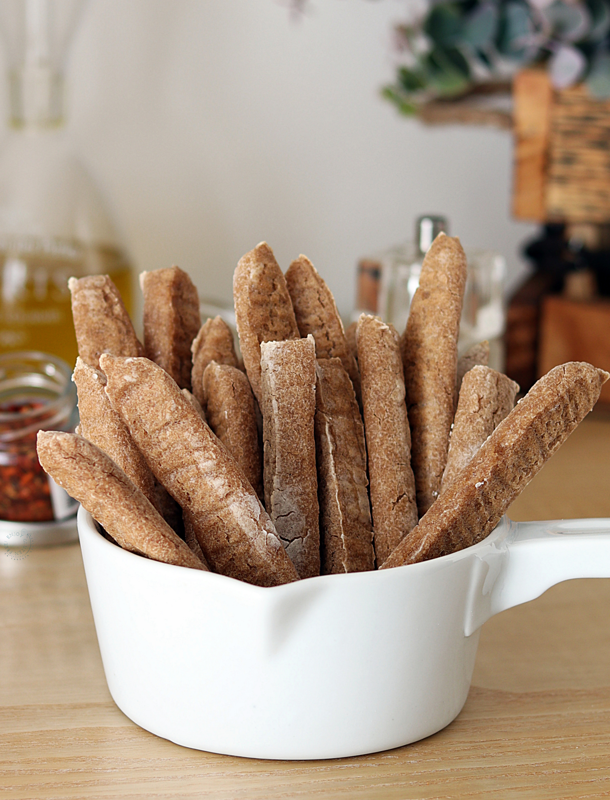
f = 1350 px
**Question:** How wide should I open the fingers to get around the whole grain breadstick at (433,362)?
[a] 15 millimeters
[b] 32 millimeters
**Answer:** a

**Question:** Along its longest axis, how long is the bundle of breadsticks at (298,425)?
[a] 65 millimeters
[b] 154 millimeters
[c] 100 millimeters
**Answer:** b

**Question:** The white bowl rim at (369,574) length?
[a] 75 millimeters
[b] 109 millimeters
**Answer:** b

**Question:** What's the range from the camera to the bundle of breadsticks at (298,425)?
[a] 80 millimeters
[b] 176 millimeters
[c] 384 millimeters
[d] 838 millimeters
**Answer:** c

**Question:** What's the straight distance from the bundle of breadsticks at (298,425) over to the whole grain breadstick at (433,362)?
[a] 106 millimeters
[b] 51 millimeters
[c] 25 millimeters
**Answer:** b

